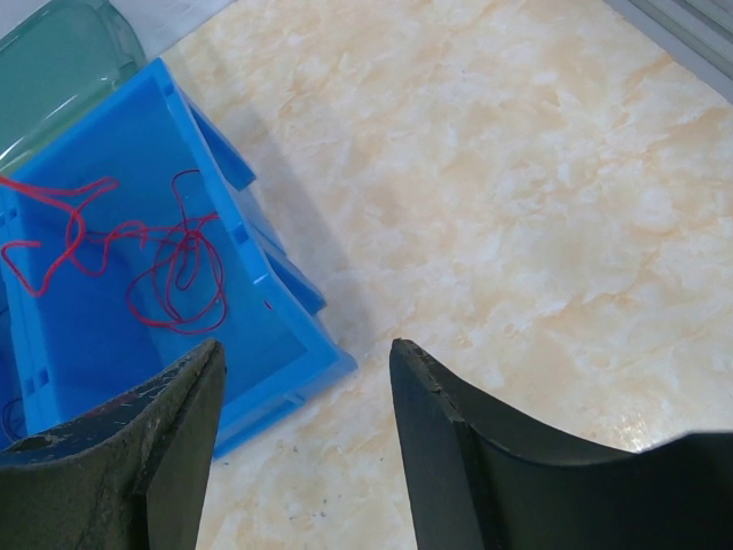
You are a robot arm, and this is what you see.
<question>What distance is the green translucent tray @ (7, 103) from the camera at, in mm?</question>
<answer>507 millimeters</answer>
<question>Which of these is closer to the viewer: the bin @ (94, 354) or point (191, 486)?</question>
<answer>Point (191, 486)</answer>
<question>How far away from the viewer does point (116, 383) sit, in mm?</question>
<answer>312 millimeters</answer>
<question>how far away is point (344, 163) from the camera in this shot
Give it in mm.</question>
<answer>392 millimeters</answer>
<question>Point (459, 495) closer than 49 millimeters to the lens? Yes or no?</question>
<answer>No</answer>
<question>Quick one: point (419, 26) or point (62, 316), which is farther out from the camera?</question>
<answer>Point (419, 26)</answer>
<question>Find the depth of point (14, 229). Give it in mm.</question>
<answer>317 millimeters</answer>
